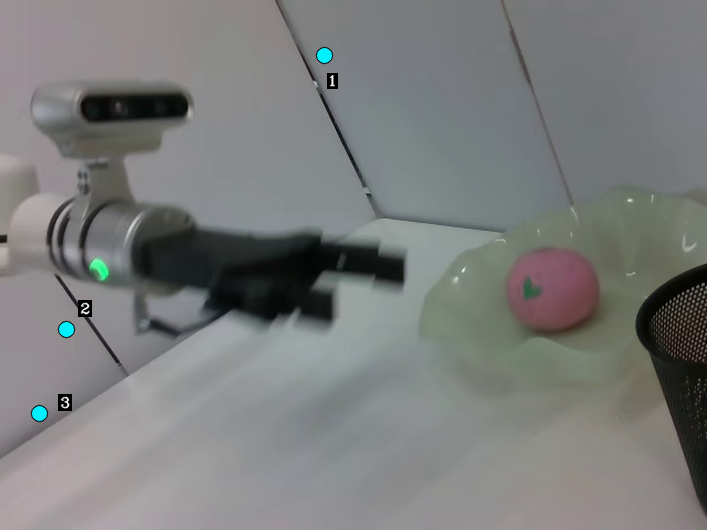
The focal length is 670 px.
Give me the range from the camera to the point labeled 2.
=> approximately 0.824 metres
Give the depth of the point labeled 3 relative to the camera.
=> approximately 0.824 metres
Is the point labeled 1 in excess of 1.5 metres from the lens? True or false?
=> false
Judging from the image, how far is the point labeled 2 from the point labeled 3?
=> approximately 0.108 metres
